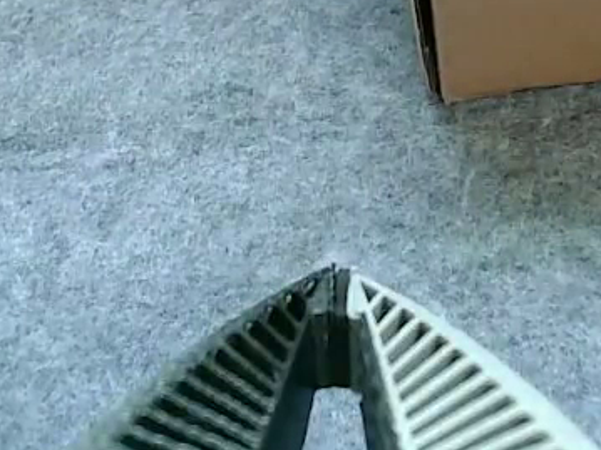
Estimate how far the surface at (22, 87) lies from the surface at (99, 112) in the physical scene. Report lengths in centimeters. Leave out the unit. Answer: 2.8
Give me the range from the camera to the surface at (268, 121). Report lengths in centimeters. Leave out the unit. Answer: 20.4
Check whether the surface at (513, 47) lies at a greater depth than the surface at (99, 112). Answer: nope
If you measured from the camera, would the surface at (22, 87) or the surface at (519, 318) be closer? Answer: surface at (519, 318)
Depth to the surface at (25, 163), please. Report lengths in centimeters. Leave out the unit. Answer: 21.7
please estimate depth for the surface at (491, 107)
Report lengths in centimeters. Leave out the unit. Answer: 19.1
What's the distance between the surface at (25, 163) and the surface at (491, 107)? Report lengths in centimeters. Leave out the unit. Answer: 12.8
